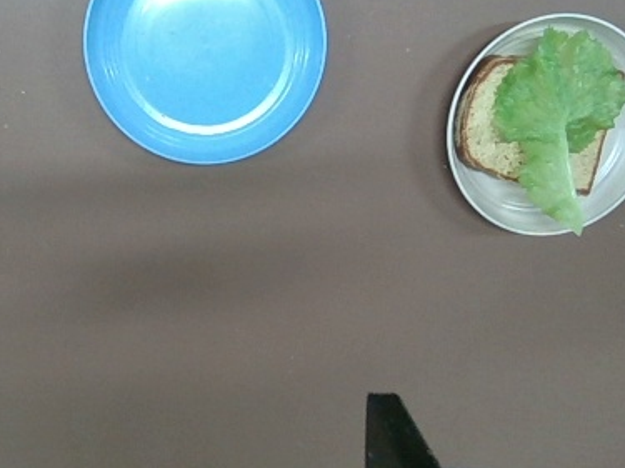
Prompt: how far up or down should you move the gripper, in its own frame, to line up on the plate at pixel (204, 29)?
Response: up by 0.14 m

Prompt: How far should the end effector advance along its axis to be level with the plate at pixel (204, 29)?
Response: 0.39 m

